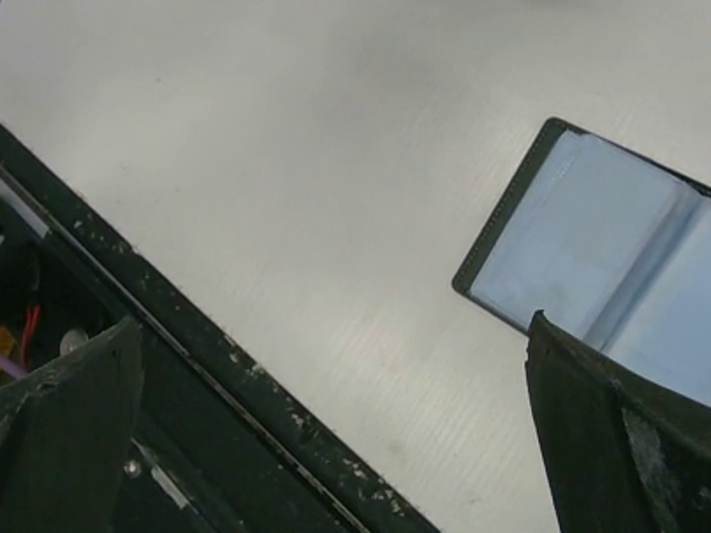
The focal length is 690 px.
<question>Is the point at (470, 95) more in the foreground than the point at (2, 120)?</question>
<answer>Yes.</answer>
<question>How far from the camera would you say the point at (409, 370) is?</question>
<answer>378 mm.</answer>
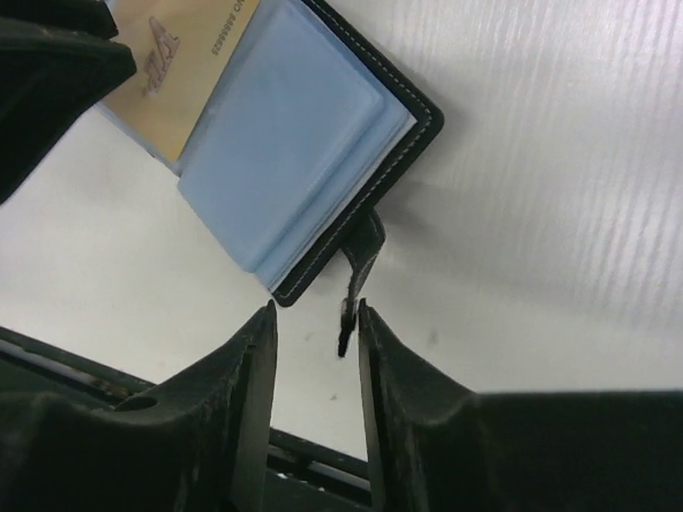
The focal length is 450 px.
<question>Is the point at (625, 368) more in the foreground than the point at (97, 217)?</question>
<answer>Yes.</answer>
<question>How far from the camera would you say the point at (280, 9) is?</question>
<answer>165 mm.</answer>
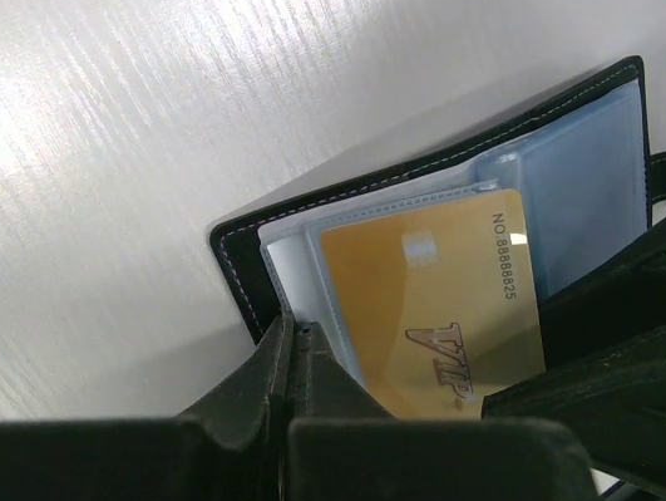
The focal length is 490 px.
<question>How far from the camera would you say the point at (587, 242) is?</question>
<answer>152 mm.</answer>
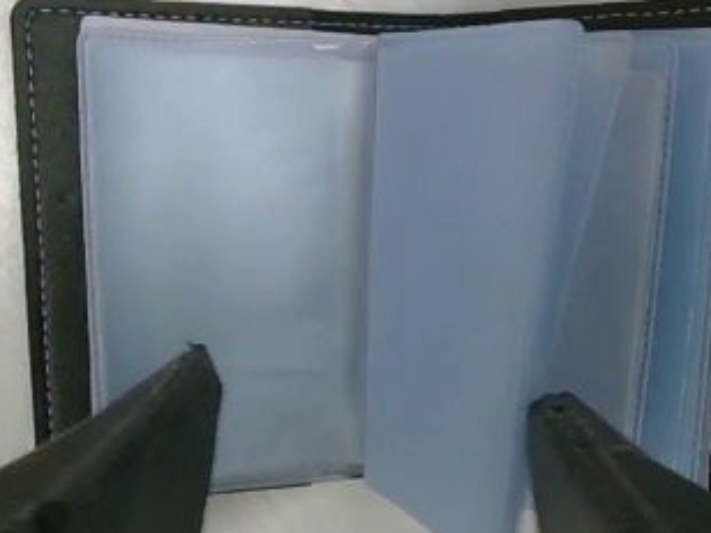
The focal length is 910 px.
<question>How far from the camera would you say the point at (171, 494) is?</question>
<answer>124 mm.</answer>
